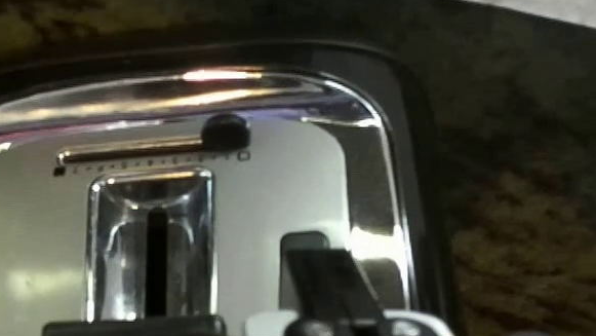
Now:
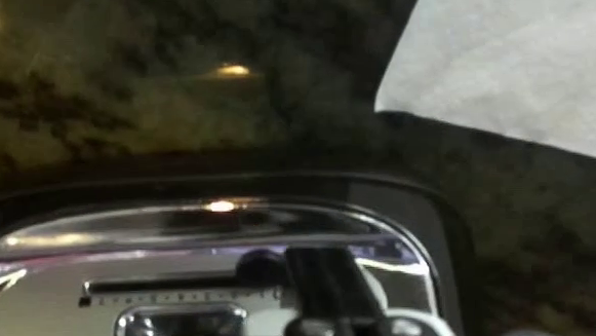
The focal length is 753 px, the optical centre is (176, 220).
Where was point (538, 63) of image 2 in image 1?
out of view
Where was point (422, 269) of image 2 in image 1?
[376, 125]
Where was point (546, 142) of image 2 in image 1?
[502, 4]
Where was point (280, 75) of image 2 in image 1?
out of view
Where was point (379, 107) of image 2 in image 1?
out of view
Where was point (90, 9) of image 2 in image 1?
out of view
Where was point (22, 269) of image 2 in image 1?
out of view
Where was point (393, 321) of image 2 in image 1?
on the gripper
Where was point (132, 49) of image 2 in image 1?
out of view
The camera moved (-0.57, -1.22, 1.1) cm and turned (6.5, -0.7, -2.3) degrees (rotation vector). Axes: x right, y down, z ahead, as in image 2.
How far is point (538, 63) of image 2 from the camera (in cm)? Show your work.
Same point in image 1: out of view, so can't triangulate
Estimated depth ≈ 21.1 cm
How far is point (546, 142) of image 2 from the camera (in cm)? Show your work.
Same point in image 1: (502, 4)
Lens distortion: small
Without the rotation = (502, 4) rotated by (-6.5, 0.7, 2.3) degrees = (511, 106)
Parallax in y = 106 − 142 = -36 px
Pixels from centre = 106 − 220 = -114 px
Depth = (focal length × move down − pixels from centre × move ahead) / parallax = (753 × (-1.22) − (-114) × 1.1) / (-36) = (-918.66 − (-125.4)) / (-36) = -793.26 / (-36) = 22.0 cm
